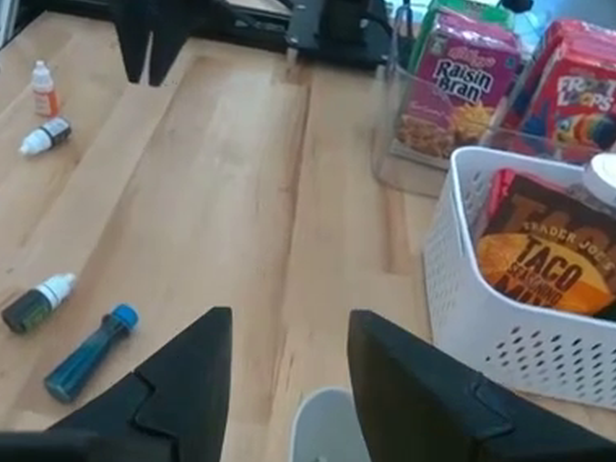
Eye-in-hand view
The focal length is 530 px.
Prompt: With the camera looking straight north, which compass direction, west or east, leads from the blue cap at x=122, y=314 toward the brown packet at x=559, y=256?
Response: east

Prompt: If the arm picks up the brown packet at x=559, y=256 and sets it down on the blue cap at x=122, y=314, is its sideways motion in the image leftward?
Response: yes

